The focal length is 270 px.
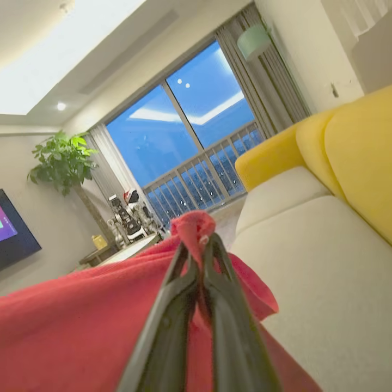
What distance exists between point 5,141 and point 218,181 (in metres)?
2.403

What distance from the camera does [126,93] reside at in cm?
329.6

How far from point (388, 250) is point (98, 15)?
2.731 m

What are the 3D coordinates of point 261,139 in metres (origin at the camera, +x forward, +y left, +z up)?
(3.157, -0.768, 0.658)

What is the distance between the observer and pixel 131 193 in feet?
10.182

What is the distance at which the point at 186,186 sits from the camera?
3.551 metres

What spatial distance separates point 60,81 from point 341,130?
2.884m

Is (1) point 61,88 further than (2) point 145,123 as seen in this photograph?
No

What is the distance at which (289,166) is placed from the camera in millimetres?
2264

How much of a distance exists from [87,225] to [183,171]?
1335 mm

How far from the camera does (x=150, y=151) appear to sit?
12.030ft

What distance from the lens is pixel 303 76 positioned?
2.333 meters

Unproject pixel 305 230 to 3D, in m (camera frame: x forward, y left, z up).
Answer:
(1.016, -0.410, -0.130)

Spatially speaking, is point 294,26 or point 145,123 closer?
point 294,26

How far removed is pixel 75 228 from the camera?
9.999ft

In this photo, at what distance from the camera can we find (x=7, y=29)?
204.3 centimetres

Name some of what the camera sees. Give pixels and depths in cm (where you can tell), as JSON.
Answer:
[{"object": "grey seat", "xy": [366, 304], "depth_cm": 53.7}, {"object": "red cloth", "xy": [39, 332]}]

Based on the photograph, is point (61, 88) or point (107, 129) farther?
point (107, 129)
